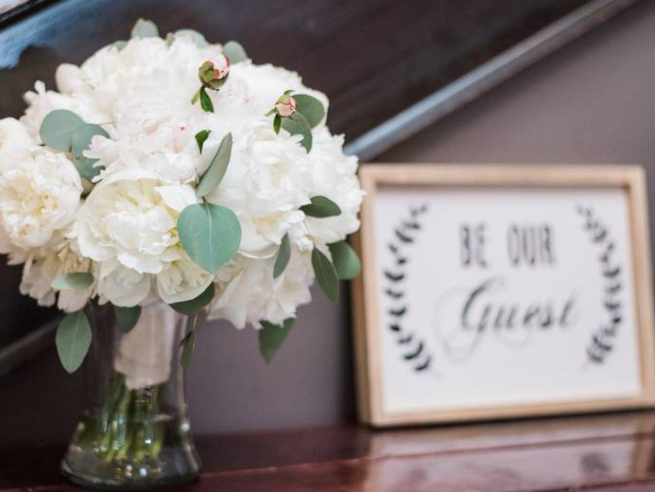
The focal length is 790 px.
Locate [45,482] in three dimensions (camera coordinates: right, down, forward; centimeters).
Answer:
(-26, 22, 72)

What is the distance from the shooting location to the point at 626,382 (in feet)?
3.61

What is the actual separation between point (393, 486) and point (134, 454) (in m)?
0.24

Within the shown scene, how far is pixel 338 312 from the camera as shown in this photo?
40.6 inches

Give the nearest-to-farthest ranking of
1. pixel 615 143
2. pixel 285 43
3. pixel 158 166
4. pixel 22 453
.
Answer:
pixel 158 166 → pixel 22 453 → pixel 285 43 → pixel 615 143

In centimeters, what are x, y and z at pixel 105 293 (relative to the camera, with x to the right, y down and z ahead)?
(-18, 4, 62)

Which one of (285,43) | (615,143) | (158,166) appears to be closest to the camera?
(158,166)

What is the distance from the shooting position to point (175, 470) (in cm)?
73

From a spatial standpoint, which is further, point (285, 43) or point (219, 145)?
point (285, 43)

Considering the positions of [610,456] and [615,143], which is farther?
[615,143]

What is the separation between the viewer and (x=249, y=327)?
971 mm

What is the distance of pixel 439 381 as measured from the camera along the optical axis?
1011mm

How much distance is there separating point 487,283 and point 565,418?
21 cm

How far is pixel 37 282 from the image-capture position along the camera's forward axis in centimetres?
68

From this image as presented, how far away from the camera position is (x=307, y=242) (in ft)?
2.19

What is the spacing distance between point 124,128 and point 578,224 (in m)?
0.70

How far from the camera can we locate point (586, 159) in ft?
3.88

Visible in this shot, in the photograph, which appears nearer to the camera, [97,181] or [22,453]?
[97,181]

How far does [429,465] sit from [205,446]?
0.83 ft

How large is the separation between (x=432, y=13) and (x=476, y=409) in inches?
20.6

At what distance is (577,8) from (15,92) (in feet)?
2.54

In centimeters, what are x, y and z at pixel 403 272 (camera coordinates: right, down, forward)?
(10, 3, 101)

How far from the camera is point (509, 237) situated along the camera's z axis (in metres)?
1.07
